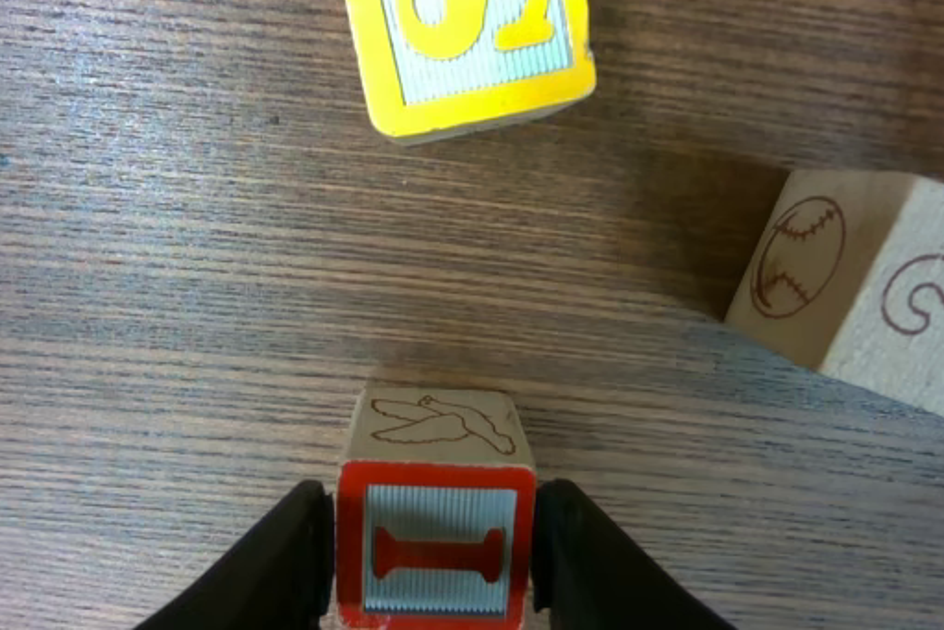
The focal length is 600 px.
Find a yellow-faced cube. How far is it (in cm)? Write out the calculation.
Location: (470, 30)
Opposite edges: (359, 55), (587, 31)
Size in pixels = sqrt((587 - 359)**2 + (55 - 31)**2) = 229 px
Physical size ~ 3.0 cm
Distance = focal length * physical size / size in pixels = 600 * 3.0 / 229 = 7.9 cm
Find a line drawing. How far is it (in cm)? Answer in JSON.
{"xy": [436, 420], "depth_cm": 10.3}
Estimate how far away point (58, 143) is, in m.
0.11
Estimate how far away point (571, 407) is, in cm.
12.0
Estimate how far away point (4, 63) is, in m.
0.11
